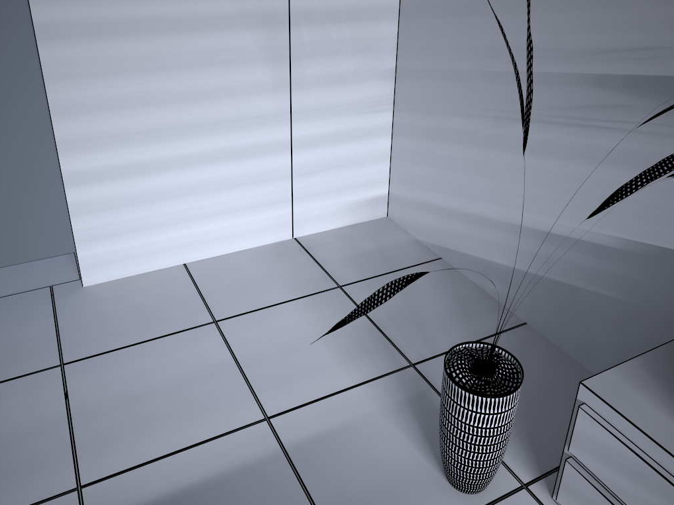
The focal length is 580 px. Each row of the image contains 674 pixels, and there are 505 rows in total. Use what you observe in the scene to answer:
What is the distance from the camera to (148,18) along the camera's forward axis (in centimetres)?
232

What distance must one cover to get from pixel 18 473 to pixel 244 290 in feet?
3.75

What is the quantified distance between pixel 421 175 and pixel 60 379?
1877mm

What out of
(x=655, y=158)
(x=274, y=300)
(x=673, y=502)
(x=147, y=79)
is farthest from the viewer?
(x=274, y=300)

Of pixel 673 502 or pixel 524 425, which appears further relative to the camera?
pixel 524 425

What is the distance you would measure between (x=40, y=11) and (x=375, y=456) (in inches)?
79.3

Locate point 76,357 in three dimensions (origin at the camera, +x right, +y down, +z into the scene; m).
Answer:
(-1.02, 0.41, 2.34)

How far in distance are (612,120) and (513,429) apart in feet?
3.62

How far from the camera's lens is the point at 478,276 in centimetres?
280

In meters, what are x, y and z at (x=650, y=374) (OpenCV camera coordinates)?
(0.86, 0.33, 1.65)

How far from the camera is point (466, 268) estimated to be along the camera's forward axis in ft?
9.42

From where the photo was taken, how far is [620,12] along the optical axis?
70.9 inches

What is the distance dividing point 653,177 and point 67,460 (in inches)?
74.7

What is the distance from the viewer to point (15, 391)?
85.7 inches

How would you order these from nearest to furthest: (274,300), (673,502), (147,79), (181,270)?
(673,502) < (147,79) < (274,300) < (181,270)

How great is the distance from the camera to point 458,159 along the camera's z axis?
8.92 ft

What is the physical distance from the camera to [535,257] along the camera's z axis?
243 centimetres

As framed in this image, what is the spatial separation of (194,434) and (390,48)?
202 centimetres

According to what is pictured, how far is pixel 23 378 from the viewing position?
87.9 inches

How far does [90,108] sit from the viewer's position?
239 cm

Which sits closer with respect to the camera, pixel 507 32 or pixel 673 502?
pixel 673 502

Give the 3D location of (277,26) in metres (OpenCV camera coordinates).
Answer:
(-0.27, -1.04, 2.59)
